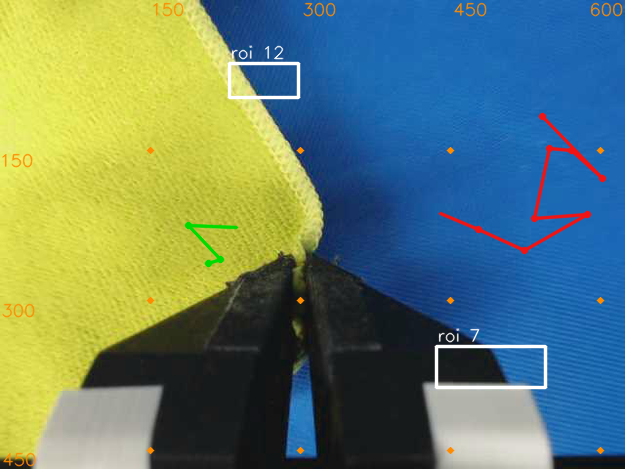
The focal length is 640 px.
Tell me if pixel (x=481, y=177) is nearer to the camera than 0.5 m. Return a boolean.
True
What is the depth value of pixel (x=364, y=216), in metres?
0.204 m.
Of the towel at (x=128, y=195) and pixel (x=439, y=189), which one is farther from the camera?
Pixel (x=439, y=189).
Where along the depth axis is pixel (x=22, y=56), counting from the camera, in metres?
0.191 m.
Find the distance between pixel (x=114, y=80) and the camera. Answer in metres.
0.190 m.
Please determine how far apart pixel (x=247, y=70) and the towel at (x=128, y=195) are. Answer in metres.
0.064 m.
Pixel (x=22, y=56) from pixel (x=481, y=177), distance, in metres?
0.150 m.
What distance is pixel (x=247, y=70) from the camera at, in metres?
0.213 m.
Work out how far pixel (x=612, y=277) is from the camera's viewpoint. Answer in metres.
0.203 m.
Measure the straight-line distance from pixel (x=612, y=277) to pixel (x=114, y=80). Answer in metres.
0.167 m.
